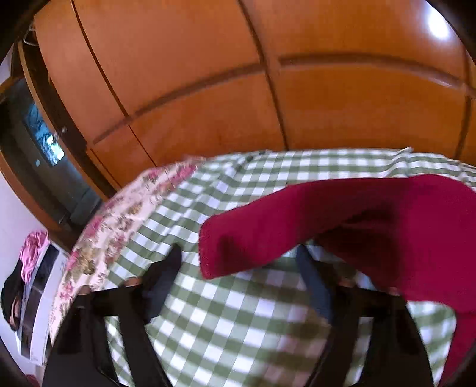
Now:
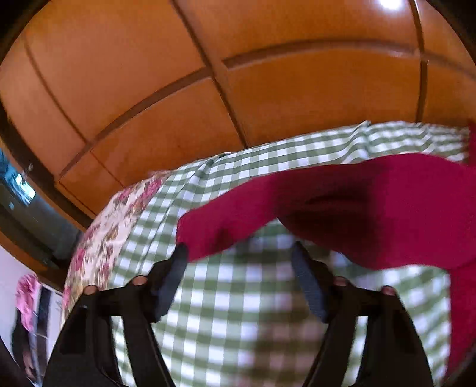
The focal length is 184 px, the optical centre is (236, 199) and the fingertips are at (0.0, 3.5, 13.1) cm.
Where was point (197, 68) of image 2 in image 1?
[252, 61]
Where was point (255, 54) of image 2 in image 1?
[309, 58]
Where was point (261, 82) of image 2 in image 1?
[312, 87]
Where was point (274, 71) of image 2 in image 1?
[325, 78]
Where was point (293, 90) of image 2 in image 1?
[343, 101]
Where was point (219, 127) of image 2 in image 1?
[264, 124]
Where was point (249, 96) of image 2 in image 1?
[299, 99]
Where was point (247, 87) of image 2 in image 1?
[297, 90]
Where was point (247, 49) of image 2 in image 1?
[302, 52]
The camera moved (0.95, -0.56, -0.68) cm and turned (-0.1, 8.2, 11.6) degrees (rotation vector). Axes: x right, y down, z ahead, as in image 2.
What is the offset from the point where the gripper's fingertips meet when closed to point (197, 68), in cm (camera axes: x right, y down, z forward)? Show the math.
Same point in image 1: (252, 61)
Lens distortion: too large to triangulate
Depth by eye ≈ 22.4 cm
Right of the camera ≈ -5.9 cm
Down from the camera ≈ -20.1 cm
From the fingertips = (right, down, depth) - fingertips = (-5.9, -20.1, 22.4) - (0.0, 3.5, 13.1) = (-5.9, -23.6, 9.3) cm
Between the fingers? no
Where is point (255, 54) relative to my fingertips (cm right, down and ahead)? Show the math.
Same point in image 1: (309, 58)
Lens distortion: too large to triangulate
Depth by eye ≈ 20.5 cm
Right of the camera ≈ 2.8 cm
Down from the camera ≈ -21.1 cm
From the fingertips = (right, down, depth) - fingertips = (2.8, -21.1, 20.5) - (0.0, 3.5, 13.1) = (2.8, -24.6, 7.4) cm
Between the fingers? no
